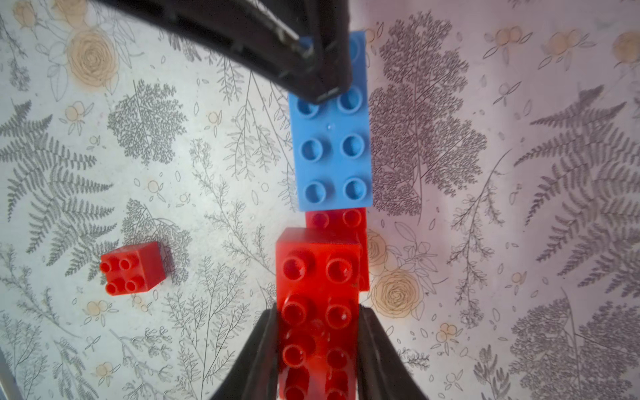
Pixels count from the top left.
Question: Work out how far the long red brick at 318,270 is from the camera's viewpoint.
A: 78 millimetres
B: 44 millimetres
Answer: A: 78 millimetres

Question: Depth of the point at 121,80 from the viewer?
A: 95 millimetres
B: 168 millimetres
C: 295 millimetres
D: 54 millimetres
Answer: B: 168 millimetres

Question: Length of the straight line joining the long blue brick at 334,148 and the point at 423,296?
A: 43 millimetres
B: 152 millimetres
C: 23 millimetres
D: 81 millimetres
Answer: B: 152 millimetres

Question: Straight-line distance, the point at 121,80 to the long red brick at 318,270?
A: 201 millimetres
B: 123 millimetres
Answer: A: 201 millimetres

